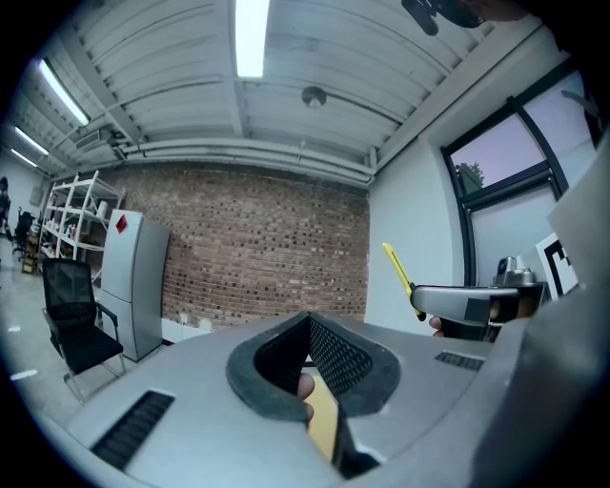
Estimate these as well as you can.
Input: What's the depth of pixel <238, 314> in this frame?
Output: 141 cm
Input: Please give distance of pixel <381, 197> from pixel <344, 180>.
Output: 56 cm
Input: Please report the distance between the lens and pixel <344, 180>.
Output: 190 cm
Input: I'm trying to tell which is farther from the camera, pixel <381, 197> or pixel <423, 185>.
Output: pixel <381, 197>
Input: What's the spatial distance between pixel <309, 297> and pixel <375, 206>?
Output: 148 cm
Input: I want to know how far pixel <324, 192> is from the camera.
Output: 187 cm
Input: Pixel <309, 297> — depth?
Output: 161 cm
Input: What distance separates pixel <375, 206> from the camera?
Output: 185 cm
